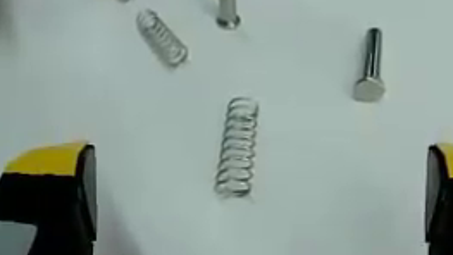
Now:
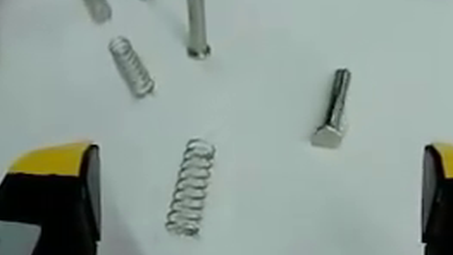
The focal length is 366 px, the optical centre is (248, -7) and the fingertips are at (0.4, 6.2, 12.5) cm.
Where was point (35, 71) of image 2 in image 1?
[59, 51]
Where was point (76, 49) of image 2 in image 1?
[99, 30]
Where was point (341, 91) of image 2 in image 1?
[376, 49]
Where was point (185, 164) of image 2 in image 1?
[229, 123]
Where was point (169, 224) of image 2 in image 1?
[218, 186]
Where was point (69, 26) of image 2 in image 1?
[91, 8]
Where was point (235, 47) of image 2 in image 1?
[264, 16]
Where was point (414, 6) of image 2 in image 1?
out of view
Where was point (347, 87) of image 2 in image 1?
[380, 45]
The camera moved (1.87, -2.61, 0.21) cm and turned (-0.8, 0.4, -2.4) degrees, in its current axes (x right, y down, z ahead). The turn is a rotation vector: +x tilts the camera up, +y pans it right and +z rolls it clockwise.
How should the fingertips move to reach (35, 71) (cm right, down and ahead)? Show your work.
In image 1: (59, 51)
Lens distortion: too large to triangulate
Estimated depth ≈ 23.8 cm
Right of the camera ≈ -16.1 cm
Down from the camera ≈ 5.9 cm
From the fingertips = (right, down, depth) − fingertips = (-16.1, 5.9, 23.8) − (0.4, 6.2, 12.5) = (-16.5, -0.3, 11.3) cm
Between the fingers? no
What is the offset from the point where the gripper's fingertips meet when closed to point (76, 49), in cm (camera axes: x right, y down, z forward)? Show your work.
In image 1: (99, 30)
Lens distortion: too large to triangulate
Estimated depth ≈ 26.3 cm
Right of the camera ≈ -13.5 cm
Down from the camera ≈ 4.4 cm
From the fingertips = (right, down, depth) − fingertips = (-13.5, 4.4, 26.3) − (0.4, 6.2, 12.5) = (-13.9, -1.8, 13.8) cm
Between the fingers? no
